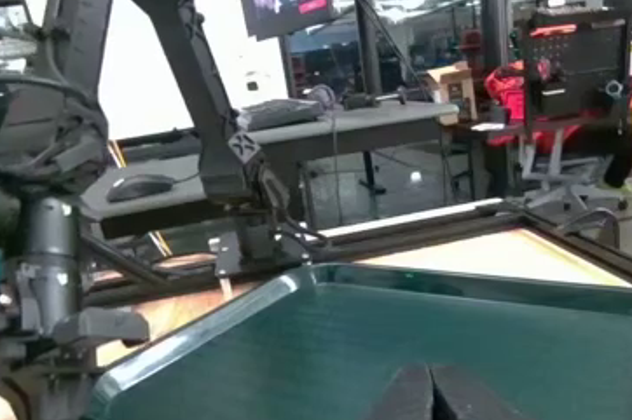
the tray near 238,398 lateral offset from jaws (inches; count right as positive) = -5.1
Gripper-view vertical move to the tray near 238,398 = down
depth of the tray near 238,398 (inches) = 18.3
